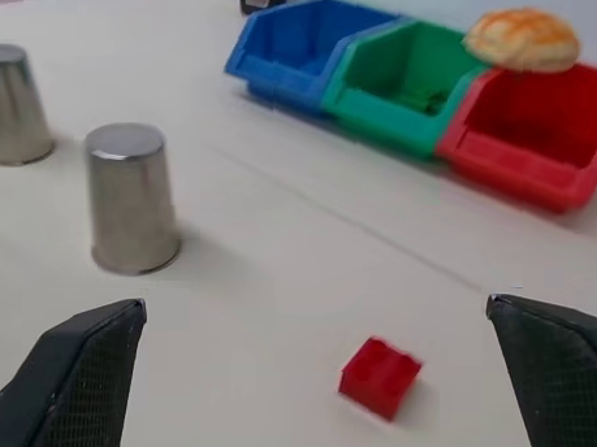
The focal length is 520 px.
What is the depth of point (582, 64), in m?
0.460
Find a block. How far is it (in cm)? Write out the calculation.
Pixel: (380, 376)
Edge pixels: (350, 360), (407, 393)
Size in the image = √((407 - 350)² + (393 - 360)²) = 66 px
Real size ≈ 3.1 cm
Distance from the camera = focal length · real size / size in the image = 520 · 3.1 / 66 = 24.4 cm
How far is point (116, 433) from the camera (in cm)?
8.5
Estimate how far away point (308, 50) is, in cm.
57.7
